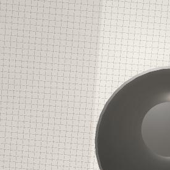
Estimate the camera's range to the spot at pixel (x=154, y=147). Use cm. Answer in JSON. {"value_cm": 50.3}
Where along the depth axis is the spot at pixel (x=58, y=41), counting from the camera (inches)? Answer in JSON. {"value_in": 20.0}
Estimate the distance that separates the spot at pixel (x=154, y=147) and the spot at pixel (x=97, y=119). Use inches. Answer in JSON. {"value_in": 3.4}
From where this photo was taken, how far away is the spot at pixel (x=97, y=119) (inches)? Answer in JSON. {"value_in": 20.2}
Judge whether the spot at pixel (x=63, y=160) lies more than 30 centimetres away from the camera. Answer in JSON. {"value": true}
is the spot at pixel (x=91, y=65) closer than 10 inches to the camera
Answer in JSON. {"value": false}
